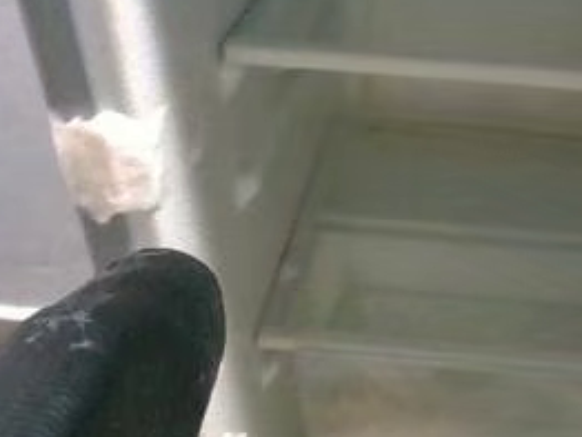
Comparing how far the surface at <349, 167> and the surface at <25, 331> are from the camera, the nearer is the surface at <25, 331>.
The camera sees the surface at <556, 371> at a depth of 19 in.
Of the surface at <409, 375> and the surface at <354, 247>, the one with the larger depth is the surface at <354, 247>.
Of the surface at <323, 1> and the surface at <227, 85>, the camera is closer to the surface at <227, 85>.
